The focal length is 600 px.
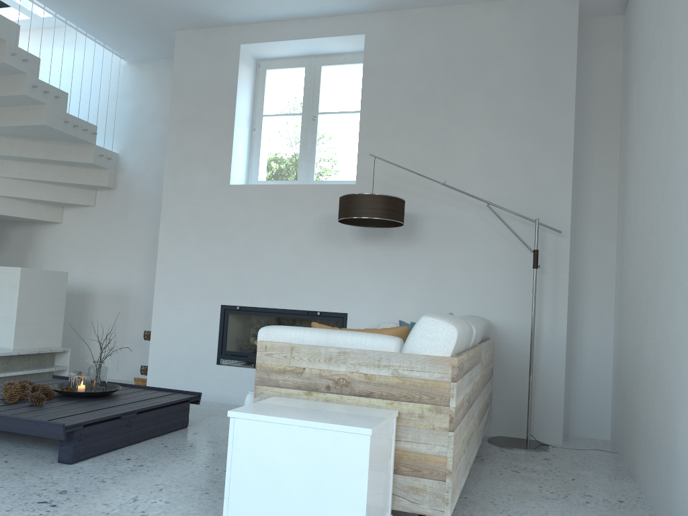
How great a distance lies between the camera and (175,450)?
3.33 metres

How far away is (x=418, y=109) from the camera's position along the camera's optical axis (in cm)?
462

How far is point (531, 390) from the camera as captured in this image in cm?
406

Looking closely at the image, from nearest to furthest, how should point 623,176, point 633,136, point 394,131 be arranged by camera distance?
1. point 633,136
2. point 623,176
3. point 394,131

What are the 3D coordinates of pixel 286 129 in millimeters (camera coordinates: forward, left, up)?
(5300, 511, 1212)

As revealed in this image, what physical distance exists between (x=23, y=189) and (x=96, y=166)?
74cm

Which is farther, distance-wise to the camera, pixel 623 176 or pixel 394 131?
pixel 394 131

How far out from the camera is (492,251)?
4.36 metres

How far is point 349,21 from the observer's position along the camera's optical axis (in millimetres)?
4857

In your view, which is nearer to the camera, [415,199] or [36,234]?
[415,199]

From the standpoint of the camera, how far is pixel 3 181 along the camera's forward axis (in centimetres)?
580

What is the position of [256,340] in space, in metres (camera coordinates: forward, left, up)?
(4.89, 0.72, -0.62)

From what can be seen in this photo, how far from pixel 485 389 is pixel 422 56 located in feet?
8.59

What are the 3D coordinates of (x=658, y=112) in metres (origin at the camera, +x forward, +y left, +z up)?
(3.07, -1.62, 0.79)

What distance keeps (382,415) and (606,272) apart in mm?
3058

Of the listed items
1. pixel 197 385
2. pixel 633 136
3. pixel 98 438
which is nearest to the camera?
pixel 98 438

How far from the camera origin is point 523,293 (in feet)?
14.0

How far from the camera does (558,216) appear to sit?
13.9 ft

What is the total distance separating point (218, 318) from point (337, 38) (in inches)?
99.4

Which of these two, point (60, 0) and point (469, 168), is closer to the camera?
point (469, 168)

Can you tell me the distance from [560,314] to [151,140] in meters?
4.21

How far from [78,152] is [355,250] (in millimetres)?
3012

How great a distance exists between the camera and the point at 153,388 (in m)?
4.16
